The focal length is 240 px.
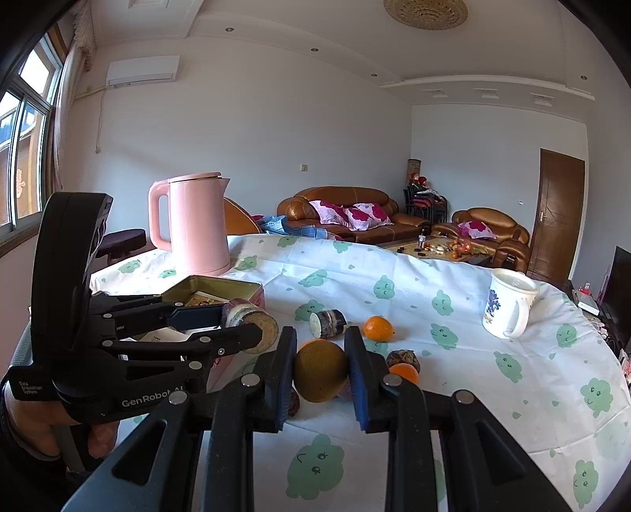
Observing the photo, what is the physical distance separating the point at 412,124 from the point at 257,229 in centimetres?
436.4

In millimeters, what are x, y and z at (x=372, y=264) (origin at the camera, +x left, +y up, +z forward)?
(-114, 14, 506)

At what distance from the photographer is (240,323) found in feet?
0.54

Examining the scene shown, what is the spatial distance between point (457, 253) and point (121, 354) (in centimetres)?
217.0

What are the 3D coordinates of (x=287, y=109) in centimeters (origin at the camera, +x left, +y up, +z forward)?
(38.8, 204.0, 253.5)

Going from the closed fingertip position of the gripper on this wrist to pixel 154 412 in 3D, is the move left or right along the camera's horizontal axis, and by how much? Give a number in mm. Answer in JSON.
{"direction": "left", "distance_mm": 52}

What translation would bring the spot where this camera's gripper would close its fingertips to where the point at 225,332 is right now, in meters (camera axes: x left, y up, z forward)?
(0.062, -0.003, 0.018)

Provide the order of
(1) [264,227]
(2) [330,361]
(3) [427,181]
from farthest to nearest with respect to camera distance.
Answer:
1. (3) [427,181]
2. (1) [264,227]
3. (2) [330,361]

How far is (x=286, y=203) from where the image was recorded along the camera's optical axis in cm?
282.0

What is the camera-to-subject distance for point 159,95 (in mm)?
1587

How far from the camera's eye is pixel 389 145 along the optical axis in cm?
378.9

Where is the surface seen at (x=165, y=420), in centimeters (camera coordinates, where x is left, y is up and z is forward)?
(4.5, -4.3, 5.0)

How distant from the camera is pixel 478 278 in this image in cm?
42.5

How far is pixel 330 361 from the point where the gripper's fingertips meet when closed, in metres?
0.03

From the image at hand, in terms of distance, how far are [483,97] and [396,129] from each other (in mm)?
1819

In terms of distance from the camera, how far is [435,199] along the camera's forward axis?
12.293ft

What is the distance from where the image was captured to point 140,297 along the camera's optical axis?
0.16m

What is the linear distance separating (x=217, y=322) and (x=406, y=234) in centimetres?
316.1

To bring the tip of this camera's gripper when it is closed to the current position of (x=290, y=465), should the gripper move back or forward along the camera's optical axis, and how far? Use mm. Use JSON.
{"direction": "forward", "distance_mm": 24}

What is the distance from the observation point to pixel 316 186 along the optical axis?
3.16m

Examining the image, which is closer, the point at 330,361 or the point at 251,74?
the point at 330,361

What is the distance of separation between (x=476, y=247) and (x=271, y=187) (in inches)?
94.76

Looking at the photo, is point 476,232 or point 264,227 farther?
point 476,232

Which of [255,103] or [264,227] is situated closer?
[264,227]

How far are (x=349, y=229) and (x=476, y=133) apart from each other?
312.2 cm

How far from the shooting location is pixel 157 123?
5.608 feet

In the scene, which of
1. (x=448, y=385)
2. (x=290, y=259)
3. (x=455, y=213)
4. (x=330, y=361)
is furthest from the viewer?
(x=455, y=213)
